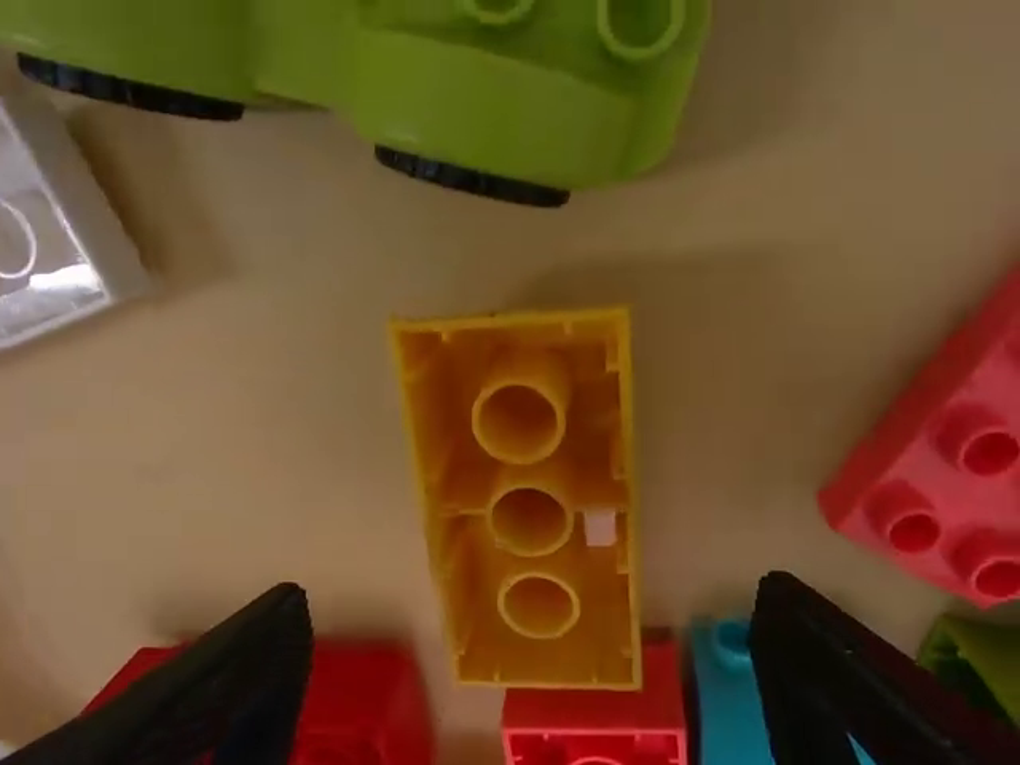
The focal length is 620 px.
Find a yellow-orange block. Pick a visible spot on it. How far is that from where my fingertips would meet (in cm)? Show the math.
Where the fingertips would meet: at (526, 614), depth ≈ 9.5 cm
Yellow-orange block: at (529, 499), depth ≈ 10.1 cm
Forward = object depth - fingertip depth = 10.1 - 9.5 = 0.6 cm
Right of the fingertips ≈ 0.1 cm
Down from the fingertips ≈ -1.6 cm
Distance = sqrt(forward^2 + right^2 + down^2) = sqrt(0.6^2 + 0.1^2 + (-1.6)^2) = 1.7 cm
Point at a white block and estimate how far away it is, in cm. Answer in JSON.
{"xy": [56, 239], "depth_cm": 10.4}
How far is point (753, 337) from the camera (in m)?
0.104
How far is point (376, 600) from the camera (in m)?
0.135
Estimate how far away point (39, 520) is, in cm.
13.9
